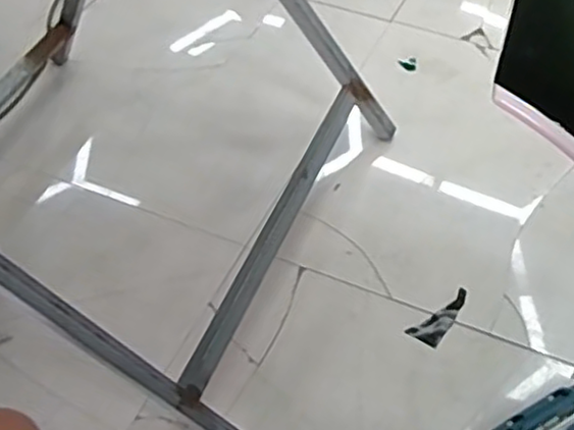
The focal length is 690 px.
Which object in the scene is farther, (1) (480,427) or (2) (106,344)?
(1) (480,427)

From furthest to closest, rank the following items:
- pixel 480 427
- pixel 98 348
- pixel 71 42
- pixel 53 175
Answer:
pixel 71 42
pixel 53 175
pixel 480 427
pixel 98 348

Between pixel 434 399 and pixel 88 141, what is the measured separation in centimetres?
74.4

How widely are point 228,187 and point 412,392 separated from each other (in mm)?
449

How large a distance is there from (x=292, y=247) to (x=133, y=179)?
298 millimetres

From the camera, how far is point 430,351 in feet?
3.165

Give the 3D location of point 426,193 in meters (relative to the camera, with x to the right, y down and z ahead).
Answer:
(0.231, -0.036, 1.116)

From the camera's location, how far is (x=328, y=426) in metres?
0.919

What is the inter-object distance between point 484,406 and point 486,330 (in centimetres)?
11.4

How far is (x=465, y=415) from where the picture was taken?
0.905 metres

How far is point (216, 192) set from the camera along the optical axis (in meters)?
1.152

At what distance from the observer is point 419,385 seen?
3.067 ft

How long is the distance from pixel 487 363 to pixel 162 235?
53.2cm

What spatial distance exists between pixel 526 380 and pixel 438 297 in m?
0.173

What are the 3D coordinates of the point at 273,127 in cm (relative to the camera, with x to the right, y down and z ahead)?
(-1.8, -15.2, 122.5)

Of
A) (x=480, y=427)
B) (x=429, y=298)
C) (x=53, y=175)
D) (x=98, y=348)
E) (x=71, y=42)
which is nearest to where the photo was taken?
(x=98, y=348)

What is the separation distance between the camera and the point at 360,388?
3.099ft

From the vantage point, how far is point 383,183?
1.137 meters

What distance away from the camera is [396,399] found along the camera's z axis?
0.926 meters

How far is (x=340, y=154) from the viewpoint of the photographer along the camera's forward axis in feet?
3.920

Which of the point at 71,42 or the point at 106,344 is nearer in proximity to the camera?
the point at 106,344

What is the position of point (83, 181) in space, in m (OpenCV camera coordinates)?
(-0.326, -0.054, 1.200)
